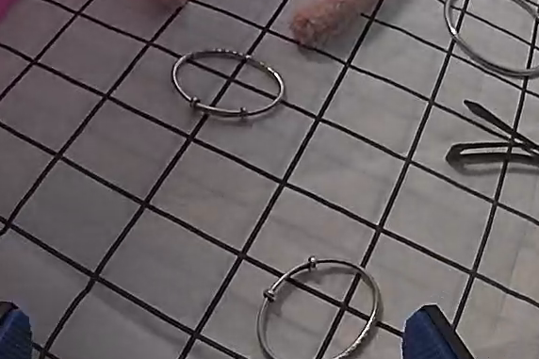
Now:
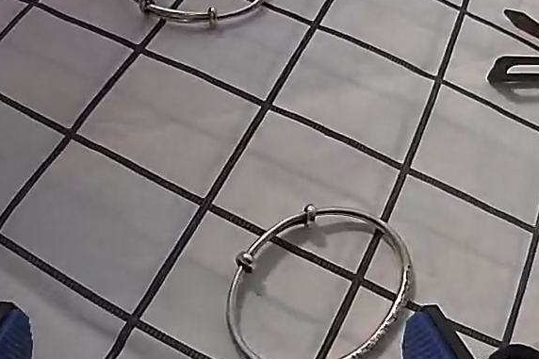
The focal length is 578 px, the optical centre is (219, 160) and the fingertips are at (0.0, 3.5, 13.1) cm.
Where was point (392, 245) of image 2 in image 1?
[368, 283]
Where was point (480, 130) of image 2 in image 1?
[436, 199]
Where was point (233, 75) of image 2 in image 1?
[259, 160]
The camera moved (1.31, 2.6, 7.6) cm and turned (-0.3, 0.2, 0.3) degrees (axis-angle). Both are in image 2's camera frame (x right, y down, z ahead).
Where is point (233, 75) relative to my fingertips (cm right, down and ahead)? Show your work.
In image 1: (259, 160)
Lens distortion: small
With the camera's turn undone = (259, 160) rotated by (0.3, -0.2, -0.3) degrees = (257, 157)
Disparity in y = 157 − 75 = 82 px
Pixels from centre = 157 − 160 = -3 px
Depth = (focal length × move down − pixels from centre × move ahead) ÷ disparity = (578 × 2.6 − (-3) × 7.6) ÷ 82 = (1502.8 − (-22.8)) ÷ 82 = 1525.6 ÷ 82 = 18.6 cm
Right of the camera = (x − centre x) × depth ÷ focal length = (233 − 219) × 18.6 ÷ 578 = 0.5 cm
Down from the camera = (y − centre y) × depth ÷ focal length = (75 − 160) × 18.6 ÷ 578 = -2.7 cm
Offset = (right, down, depth) − fingertips = (0.5, -2.7, 18.6) − (0.0, 3.5, 13.1) = (0.5, -6.2, 5.5) cm
Would the fingertips close on that exact spot? no
